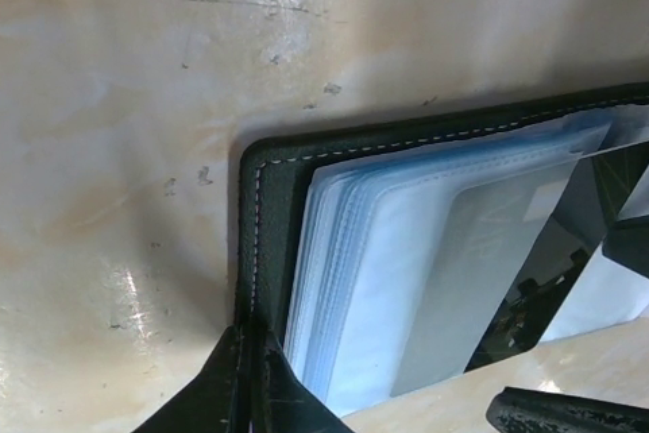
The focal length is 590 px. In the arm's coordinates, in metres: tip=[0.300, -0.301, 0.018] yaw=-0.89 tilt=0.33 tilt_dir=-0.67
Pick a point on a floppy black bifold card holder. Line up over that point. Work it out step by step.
Floppy black bifold card holder: pixel (279, 161)
Where the gripper would land: (243, 332)
Gap right in the picture ≈ 0.005 m
Gap up in the picture ≈ 0.056 m
Picture right, in the arm's axes = (cos(yaw), sin(yaw)) = (cos(-0.89), sin(-0.89)) = (0.629, -0.777)
Picture up, in the arm's axes = (-sin(yaw), cos(yaw)) = (0.777, 0.629)
Move = gap right * picture right + gap up * picture up = 0.005 * (0.629, -0.777) + 0.056 * (0.777, 0.629) = (0.047, 0.031) m
Target = tip + move = (0.300, -0.301) + (0.047, 0.031) = (0.347, -0.270) m
Distance to move = sqrt(0.047^2 + 0.031^2) = 0.056 m
Lined up to begin with (within 0.02 m)? 0.056 >= 0.02, so no
